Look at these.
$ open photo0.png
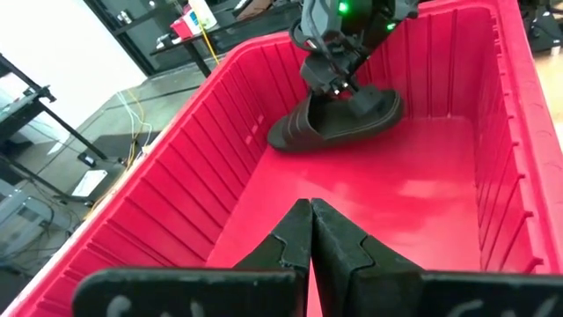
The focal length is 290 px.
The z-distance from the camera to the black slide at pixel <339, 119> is 499 millimetres.
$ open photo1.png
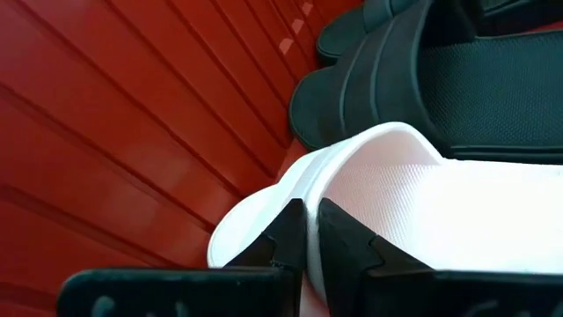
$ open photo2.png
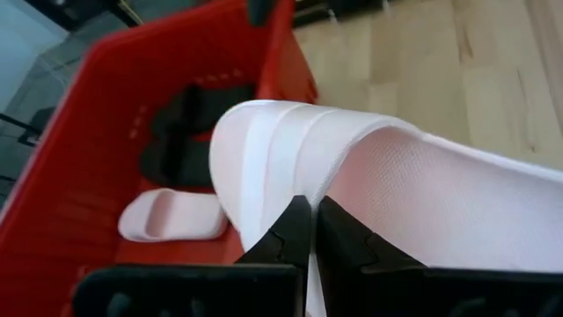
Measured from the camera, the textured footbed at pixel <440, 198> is 140 millimetres away.
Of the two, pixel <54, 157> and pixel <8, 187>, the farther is pixel <8, 187>.
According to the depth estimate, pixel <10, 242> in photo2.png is 431 millimetres from the camera.
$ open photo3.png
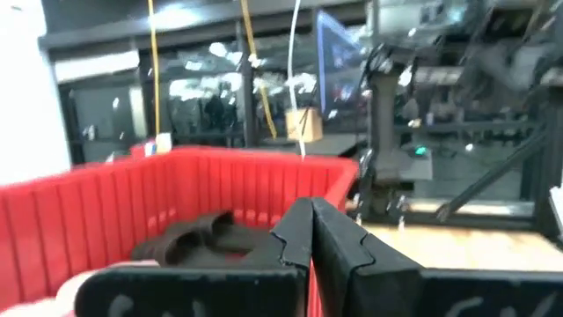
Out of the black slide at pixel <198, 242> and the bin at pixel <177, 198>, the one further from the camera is the bin.
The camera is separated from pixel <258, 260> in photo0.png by 60 millimetres.
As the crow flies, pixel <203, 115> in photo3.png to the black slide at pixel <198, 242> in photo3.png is 4159 millimetres.
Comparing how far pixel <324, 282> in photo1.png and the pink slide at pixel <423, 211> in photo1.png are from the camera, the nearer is pixel <324, 282> in photo1.png.
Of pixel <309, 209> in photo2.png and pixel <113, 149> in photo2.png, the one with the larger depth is pixel <113, 149> in photo2.png.
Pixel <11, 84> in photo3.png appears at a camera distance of 4067 millimetres.
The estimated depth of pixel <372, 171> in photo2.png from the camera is 139 millimetres.
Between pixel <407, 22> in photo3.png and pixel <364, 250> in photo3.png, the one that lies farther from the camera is pixel <407, 22> in photo3.png.
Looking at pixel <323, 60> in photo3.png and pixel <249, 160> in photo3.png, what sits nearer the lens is pixel <249, 160> in photo3.png.
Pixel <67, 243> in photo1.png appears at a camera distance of 131 millimetres.
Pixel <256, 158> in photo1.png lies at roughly 234 millimetres from the camera.
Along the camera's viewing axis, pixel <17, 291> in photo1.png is 118 millimetres out.
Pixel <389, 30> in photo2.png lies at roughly 543 millimetres from the camera.
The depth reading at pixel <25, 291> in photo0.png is 296 millimetres.
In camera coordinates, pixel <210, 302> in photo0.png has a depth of 36 millimetres.
